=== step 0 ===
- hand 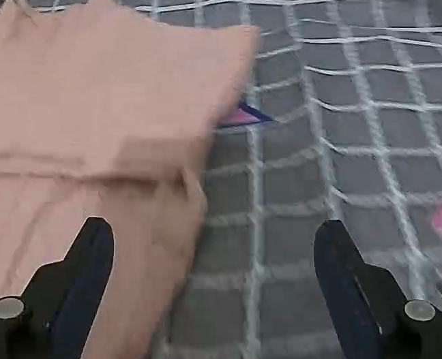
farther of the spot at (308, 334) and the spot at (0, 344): The spot at (308, 334).
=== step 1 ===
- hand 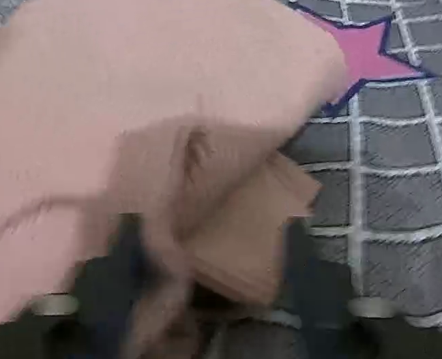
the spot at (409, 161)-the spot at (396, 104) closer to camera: The spot at (409, 161).
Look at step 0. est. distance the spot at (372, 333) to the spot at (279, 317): 0.108 m.
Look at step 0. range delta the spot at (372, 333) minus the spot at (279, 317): -0.104 m.
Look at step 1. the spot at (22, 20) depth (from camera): 0.249 m.
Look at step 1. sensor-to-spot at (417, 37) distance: 0.259 m.
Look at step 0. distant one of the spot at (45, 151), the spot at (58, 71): The spot at (58, 71).
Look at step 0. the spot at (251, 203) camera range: 0.231 m.
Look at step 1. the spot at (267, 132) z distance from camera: 0.150 m.
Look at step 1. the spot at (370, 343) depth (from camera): 0.073 m.
